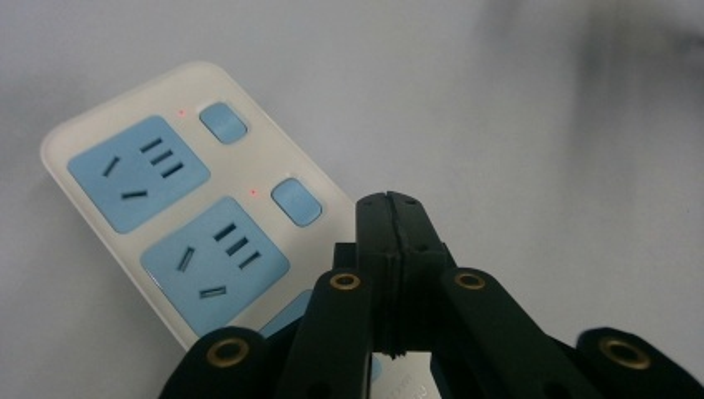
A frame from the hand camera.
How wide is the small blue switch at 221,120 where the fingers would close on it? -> Roughly 0.5 inches.
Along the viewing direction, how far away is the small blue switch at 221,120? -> Roughly 5.4 inches.
